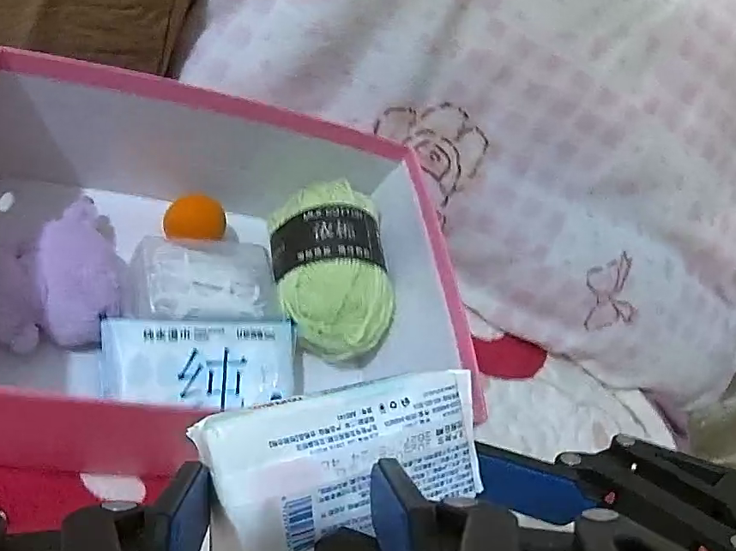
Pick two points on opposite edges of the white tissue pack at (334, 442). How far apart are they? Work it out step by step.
Actual size ≈ 3.4 cm
Opposite edges: (324, 393), (353, 528)
Size in pixels = sqrt((353 - 324)^2 + (528 - 393)^2) = 138 px
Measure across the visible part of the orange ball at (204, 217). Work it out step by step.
Actual size ≈ 4.1 cm
Opposite edges: (164, 217), (226, 217)
Size in pixels = 226 - 164 = 62 px
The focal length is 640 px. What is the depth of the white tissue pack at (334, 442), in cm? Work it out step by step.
Distance = focal length * actual size / size in pixels = 640 * 3.4 / 138 = 15.8 cm
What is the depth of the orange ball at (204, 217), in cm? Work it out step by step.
Distance = focal length * actual size / size in pixels = 640 * 4.1 / 62 = 42.3 cm
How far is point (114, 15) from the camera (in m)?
0.351
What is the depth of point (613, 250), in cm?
49.1
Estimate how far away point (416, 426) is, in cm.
16.5
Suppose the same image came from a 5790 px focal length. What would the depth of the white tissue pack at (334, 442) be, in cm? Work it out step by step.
Distance = focal length * actual size / size in pixels = 5790 * 3.4 / 138 = 142.7 cm
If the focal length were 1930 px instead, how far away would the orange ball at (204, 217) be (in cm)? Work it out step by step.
Distance = focal length * actual size / size in pixels = 1930 * 4.1 / 62 = 127.6 cm
